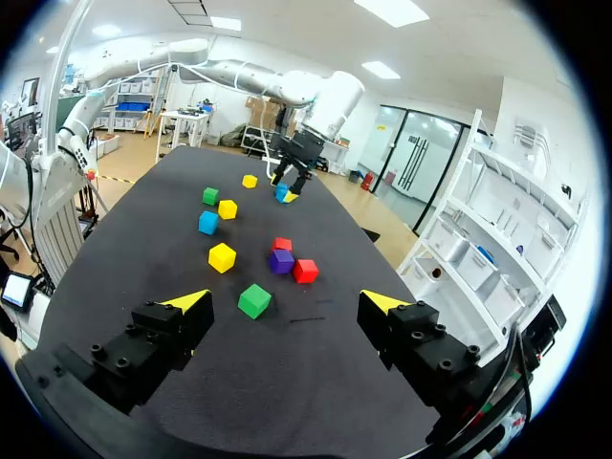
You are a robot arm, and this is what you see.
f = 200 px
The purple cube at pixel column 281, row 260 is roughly 1.6 inches across.
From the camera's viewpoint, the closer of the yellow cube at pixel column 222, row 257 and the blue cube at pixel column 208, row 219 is the yellow cube.
